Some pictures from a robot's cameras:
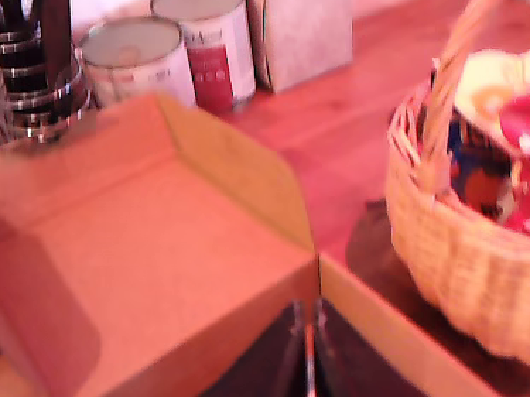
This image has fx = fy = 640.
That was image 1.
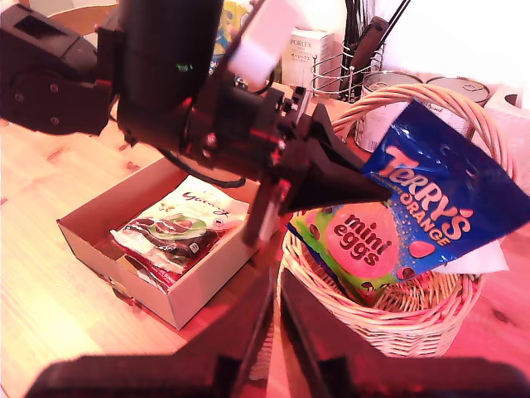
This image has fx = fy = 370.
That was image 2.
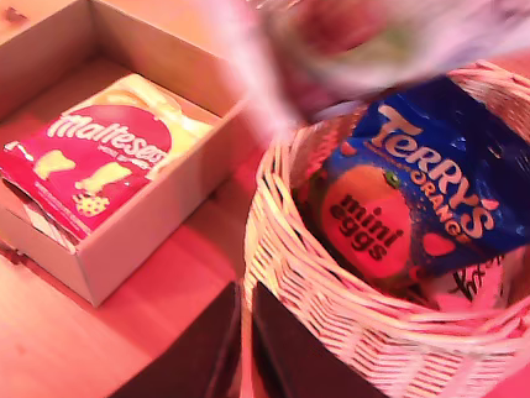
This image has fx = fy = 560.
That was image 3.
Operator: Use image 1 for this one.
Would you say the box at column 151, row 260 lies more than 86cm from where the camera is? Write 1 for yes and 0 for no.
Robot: 0
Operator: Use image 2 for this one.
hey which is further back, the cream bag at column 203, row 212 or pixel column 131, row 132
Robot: the cream bag at column 203, row 212
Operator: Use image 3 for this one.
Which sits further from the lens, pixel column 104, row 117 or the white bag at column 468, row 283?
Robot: pixel column 104, row 117
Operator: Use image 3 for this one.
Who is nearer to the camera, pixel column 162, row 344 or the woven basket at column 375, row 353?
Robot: the woven basket at column 375, row 353
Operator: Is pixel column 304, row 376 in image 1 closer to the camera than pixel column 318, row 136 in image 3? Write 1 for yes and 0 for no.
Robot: 1
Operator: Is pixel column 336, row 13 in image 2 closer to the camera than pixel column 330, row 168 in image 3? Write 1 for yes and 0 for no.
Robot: 0
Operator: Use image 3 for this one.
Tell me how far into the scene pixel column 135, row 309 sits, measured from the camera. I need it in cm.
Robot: 36.9cm
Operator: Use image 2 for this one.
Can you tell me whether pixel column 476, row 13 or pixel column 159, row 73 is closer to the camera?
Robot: pixel column 159, row 73
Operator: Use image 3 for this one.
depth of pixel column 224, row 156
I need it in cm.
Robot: 41.8cm
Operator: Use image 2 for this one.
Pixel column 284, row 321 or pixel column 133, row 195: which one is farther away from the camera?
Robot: pixel column 133, row 195
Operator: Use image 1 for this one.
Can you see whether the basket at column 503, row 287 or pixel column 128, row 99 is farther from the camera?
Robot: pixel column 128, row 99
